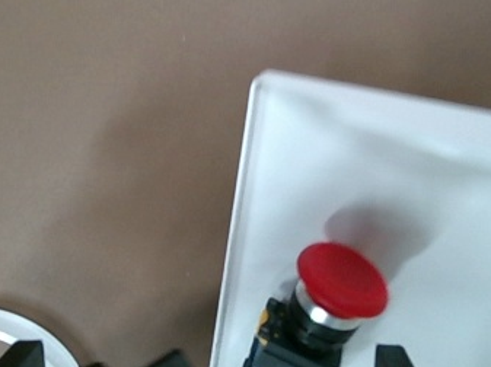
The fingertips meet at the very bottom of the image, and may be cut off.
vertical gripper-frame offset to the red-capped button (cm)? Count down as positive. -0.6
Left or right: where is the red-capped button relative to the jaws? right
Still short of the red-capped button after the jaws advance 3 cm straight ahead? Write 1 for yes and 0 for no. 1
